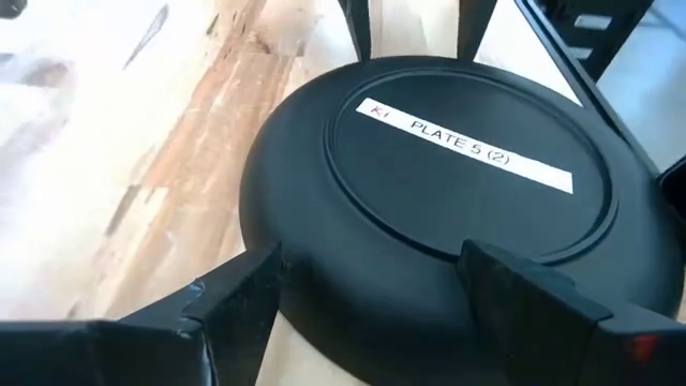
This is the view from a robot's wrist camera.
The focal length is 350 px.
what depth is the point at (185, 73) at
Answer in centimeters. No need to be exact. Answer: Around 22 cm.
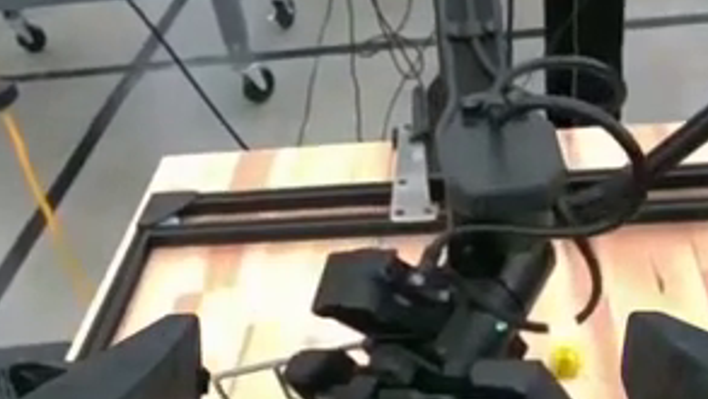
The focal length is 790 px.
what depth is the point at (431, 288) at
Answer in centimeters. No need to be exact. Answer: Around 40 cm.
